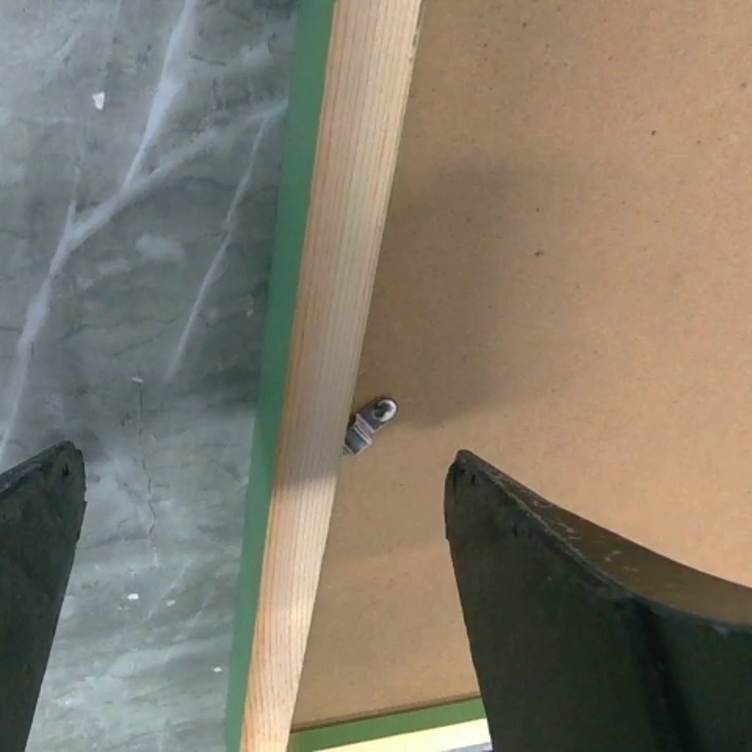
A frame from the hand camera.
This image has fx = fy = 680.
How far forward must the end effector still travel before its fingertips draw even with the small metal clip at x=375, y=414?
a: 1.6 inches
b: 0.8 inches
b: 0.8 inches
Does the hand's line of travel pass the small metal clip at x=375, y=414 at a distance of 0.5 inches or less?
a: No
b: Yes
a: No
